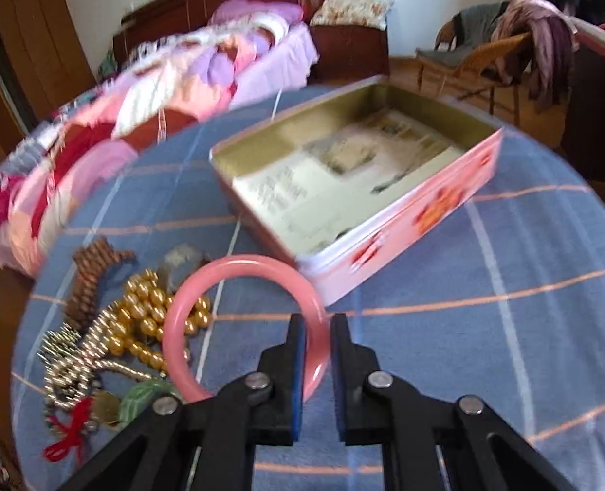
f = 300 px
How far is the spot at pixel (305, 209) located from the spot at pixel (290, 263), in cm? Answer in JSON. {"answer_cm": 8.7}
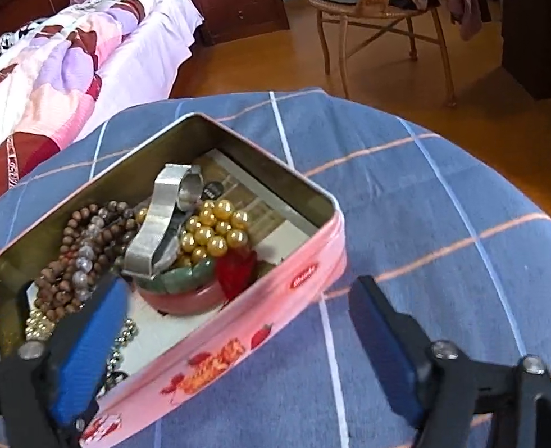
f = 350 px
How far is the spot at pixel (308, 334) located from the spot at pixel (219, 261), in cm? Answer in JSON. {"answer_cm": 6.1}
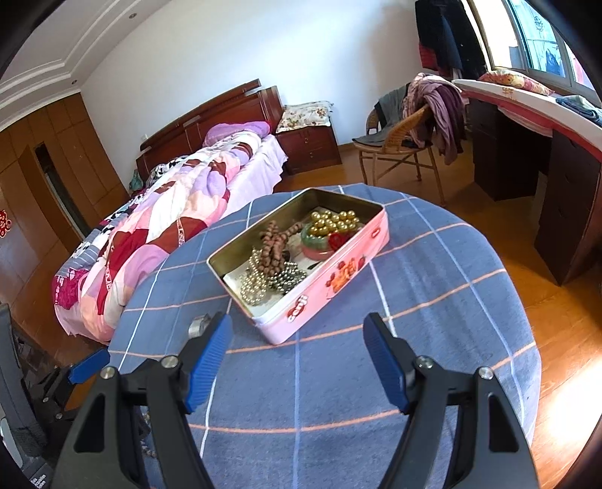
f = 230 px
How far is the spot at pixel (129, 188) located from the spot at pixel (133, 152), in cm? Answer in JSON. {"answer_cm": 64.7}
